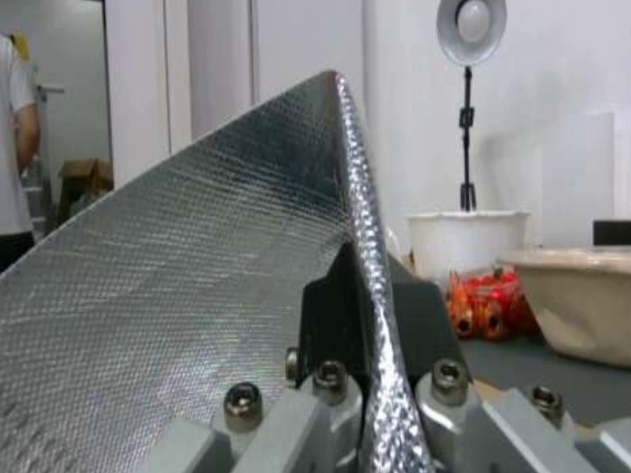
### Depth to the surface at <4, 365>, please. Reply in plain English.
The depth is 6.3 in.

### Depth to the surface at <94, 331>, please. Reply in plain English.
The depth is 6.8 in.

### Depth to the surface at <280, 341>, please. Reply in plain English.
The depth is 7.2 in.

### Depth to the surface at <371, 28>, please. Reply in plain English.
The depth is 61.8 in.

